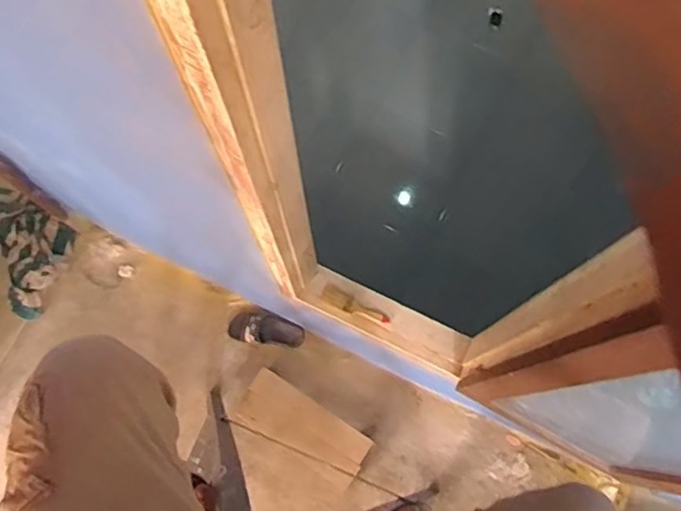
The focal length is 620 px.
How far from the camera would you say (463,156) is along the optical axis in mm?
2468

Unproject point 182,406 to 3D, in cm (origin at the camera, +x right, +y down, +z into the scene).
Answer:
(-53.4, 51.2, 211.2)

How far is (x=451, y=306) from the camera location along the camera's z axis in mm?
2563

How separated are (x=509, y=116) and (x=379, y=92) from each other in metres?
0.598

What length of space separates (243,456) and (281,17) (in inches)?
69.68

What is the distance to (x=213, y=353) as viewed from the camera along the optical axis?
2144 mm

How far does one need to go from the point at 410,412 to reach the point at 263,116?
1.660 m

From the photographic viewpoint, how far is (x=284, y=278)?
4.743ft

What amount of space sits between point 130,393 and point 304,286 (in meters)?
0.854

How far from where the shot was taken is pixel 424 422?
2181 millimetres

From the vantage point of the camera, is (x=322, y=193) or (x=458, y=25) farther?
(x=322, y=193)

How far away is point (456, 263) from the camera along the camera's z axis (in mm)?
2536

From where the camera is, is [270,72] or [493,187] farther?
[493,187]

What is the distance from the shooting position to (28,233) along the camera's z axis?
2.127m

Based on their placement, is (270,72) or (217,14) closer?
(217,14)

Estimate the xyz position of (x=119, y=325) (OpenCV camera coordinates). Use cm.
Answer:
(-76.9, 24.3, 217.5)

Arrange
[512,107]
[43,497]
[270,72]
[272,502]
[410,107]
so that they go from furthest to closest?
[410,107], [512,107], [272,502], [270,72], [43,497]

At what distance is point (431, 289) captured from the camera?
2.648 meters

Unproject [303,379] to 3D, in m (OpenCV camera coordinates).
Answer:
(-0.139, 0.465, 2.336)

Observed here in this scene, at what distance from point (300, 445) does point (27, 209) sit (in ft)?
4.006

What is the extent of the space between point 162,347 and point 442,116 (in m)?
1.394

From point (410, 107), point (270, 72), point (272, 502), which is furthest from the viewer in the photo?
point (410, 107)

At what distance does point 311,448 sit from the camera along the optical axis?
206.1 centimetres
